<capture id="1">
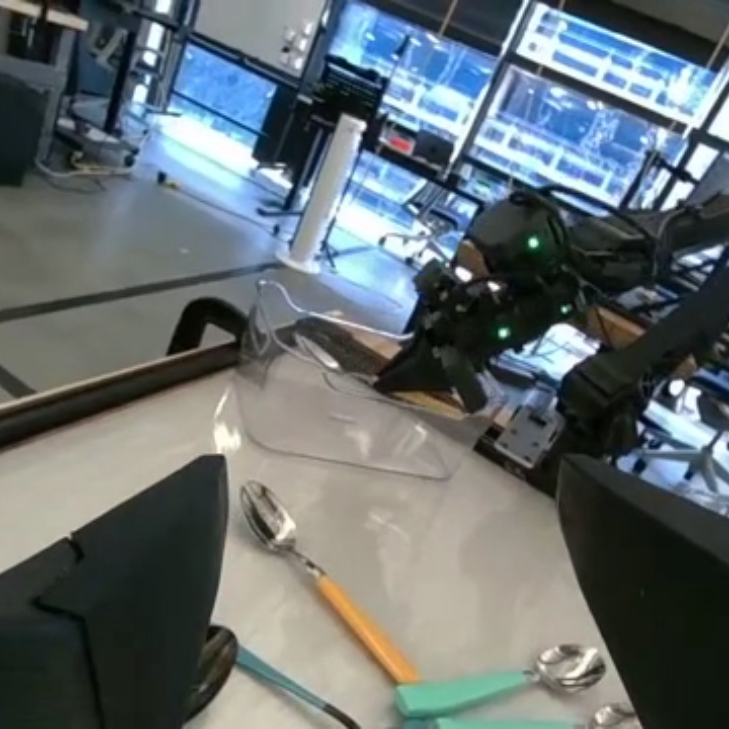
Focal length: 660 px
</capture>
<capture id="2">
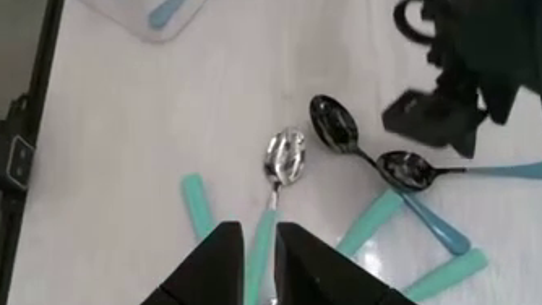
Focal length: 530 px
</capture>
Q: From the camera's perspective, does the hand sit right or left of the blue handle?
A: Left.
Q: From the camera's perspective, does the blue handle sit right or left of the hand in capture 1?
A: Left.
